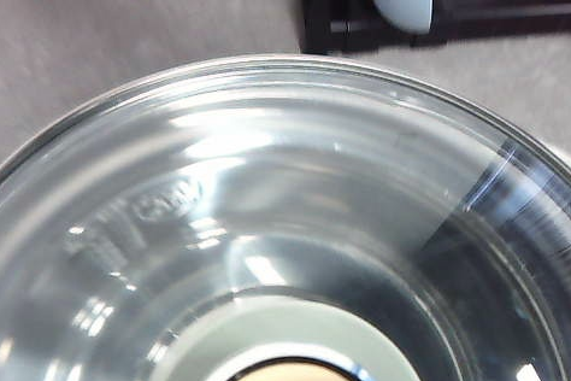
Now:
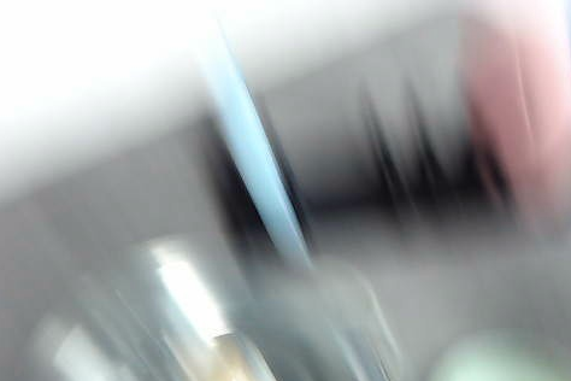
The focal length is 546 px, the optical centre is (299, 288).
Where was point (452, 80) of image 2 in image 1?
out of view
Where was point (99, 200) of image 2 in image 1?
out of view
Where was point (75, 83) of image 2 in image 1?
out of view
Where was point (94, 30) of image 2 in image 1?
out of view
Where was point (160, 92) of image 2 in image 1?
out of view
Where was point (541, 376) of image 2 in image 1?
out of view
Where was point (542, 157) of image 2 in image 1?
out of view
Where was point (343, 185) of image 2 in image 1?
out of view
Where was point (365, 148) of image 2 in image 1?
out of view
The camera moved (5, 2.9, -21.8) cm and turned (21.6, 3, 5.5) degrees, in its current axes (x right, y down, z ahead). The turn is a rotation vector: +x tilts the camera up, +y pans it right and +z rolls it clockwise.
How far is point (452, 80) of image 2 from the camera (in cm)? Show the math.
Match in image 1: out of view, so can't triangulate
Depth ~ 80.9 cm
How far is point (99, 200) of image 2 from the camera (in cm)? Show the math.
Match in image 1: out of view, so can't triangulate
Depth ~ 63.9 cm
